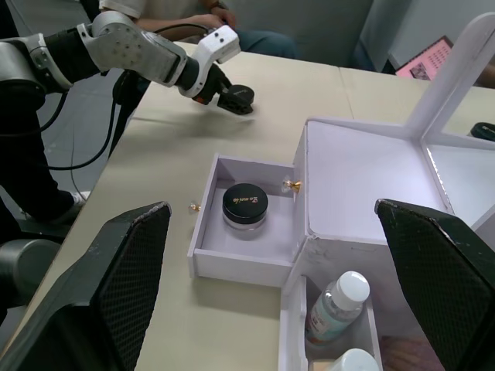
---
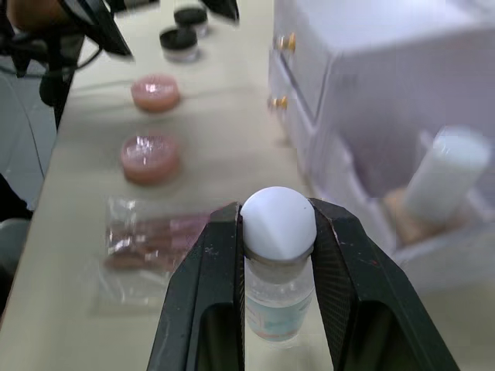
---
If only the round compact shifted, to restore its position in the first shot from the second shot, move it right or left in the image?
right
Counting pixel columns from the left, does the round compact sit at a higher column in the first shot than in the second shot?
yes
